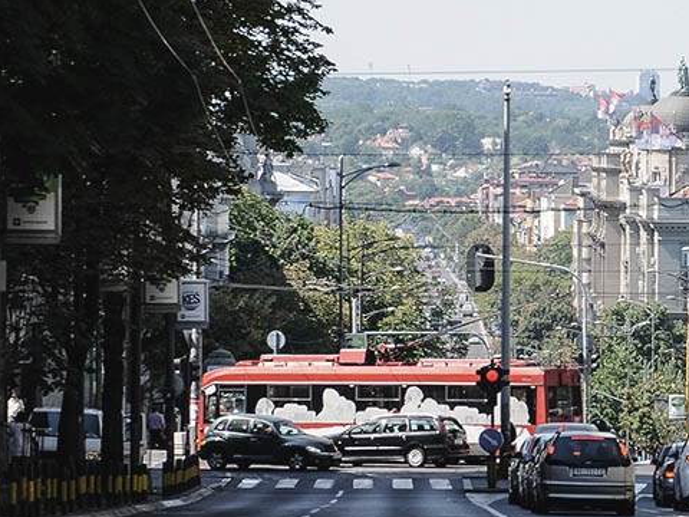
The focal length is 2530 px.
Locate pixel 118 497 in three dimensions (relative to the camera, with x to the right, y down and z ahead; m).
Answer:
(-4.41, 4.67, 49.57)

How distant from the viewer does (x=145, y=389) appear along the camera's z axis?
79.7 m

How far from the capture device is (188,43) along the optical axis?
111 feet

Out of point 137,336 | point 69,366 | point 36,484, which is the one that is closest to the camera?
point 36,484

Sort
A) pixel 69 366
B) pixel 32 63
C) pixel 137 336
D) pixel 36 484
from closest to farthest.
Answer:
pixel 32 63
pixel 36 484
pixel 69 366
pixel 137 336

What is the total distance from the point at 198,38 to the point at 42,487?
8.88 metres

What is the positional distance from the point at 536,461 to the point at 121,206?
8867 mm

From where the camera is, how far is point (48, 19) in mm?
28117

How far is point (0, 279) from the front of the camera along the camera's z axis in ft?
123

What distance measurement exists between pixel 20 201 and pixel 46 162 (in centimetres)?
500

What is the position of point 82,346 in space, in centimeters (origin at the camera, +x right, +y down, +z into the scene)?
(-489, 165, 4740)

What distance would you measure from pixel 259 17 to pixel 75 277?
22.0ft

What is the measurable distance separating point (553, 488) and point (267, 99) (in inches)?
343

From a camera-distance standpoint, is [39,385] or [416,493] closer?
[39,385]

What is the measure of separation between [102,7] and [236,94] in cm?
1407

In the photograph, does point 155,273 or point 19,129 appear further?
point 155,273

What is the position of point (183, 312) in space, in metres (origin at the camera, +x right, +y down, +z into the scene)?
(-4.31, 1.44, 67.70)

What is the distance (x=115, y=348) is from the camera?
5314cm

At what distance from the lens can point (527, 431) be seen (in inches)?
3125

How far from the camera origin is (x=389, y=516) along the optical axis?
41488mm

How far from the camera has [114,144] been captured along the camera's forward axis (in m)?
33.2

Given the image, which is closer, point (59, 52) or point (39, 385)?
point (59, 52)

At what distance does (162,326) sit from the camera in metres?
73.9
